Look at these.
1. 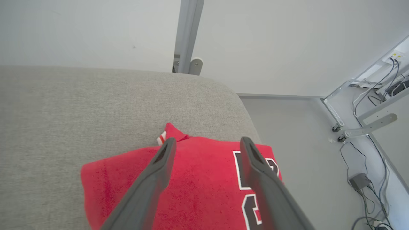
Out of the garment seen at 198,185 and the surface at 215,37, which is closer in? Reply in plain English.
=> Looks like the garment seen at 198,185.
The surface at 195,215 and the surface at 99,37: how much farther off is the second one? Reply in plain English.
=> That's about 21.9 centimeters.
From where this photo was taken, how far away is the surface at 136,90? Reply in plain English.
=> Close to 29.9 centimeters.
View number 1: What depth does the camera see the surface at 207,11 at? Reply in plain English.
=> It's about 46.6 centimeters away.
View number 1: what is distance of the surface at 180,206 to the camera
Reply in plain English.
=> Approximately 15.8 centimeters.
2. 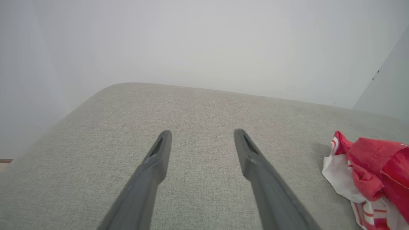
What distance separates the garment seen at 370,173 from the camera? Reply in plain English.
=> Looks like 18.9 centimeters.
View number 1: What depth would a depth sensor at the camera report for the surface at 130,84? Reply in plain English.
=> I'd say 30.4 centimeters.
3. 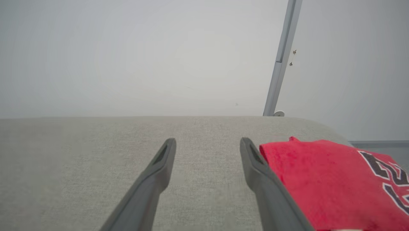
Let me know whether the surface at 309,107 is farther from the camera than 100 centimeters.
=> No
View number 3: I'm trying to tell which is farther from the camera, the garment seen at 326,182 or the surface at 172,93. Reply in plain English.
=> The more distant is the surface at 172,93.
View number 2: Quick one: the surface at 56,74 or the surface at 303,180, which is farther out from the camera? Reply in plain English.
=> The surface at 56,74 is further.
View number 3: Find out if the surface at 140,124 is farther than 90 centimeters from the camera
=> No
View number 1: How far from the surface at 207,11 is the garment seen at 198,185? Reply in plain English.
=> That's roughly 48.3 centimeters.
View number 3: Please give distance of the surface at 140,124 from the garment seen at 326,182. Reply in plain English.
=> Around 34.5 centimeters.
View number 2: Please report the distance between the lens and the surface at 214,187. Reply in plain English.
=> 21.2 centimeters.
